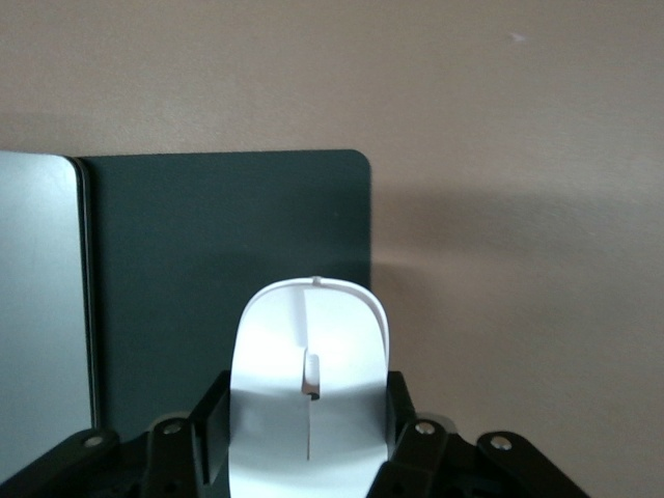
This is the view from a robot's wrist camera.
depth at the spot at pixel (432, 466): 94 mm.
mouse (x, y): (308, 389)
the spot at pixel (173, 480) z distance from camera: 86 mm.
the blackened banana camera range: No blackened banana visible.
